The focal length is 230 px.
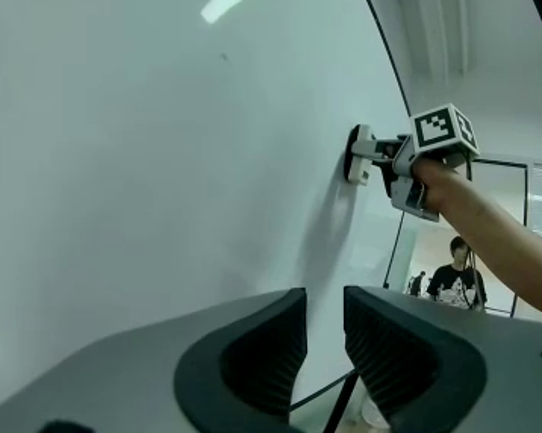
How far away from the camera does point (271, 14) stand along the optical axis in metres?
0.213

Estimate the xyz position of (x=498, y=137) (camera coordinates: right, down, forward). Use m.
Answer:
(2.098, -0.681, 1.379)

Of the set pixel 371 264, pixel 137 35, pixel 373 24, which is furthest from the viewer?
pixel 371 264

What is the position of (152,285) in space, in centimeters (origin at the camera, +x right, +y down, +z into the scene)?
(-10.8, 6.3, 20.3)

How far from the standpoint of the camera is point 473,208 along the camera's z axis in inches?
8.98

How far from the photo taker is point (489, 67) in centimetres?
139.4

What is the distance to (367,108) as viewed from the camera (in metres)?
0.416

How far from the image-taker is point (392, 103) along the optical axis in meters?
0.518

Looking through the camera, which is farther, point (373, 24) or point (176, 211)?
point (373, 24)

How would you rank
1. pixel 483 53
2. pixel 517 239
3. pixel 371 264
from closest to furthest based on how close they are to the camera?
pixel 517 239 < pixel 371 264 < pixel 483 53

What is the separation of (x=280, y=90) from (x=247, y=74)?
0.172ft

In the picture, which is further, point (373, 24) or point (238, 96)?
point (373, 24)

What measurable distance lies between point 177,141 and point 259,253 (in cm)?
16.1

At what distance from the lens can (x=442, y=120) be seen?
0.233 meters

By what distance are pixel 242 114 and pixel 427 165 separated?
0.256 meters

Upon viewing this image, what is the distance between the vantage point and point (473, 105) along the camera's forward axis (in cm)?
155.2

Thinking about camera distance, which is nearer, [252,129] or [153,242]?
[153,242]

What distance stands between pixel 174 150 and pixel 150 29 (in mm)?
106

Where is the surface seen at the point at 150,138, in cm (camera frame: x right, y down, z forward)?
(-10.1, -6.0, 17.6)

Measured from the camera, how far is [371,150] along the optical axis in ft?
1.101

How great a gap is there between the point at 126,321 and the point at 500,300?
2.515 m

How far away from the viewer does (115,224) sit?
17.4cm

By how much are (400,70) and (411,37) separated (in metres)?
0.525
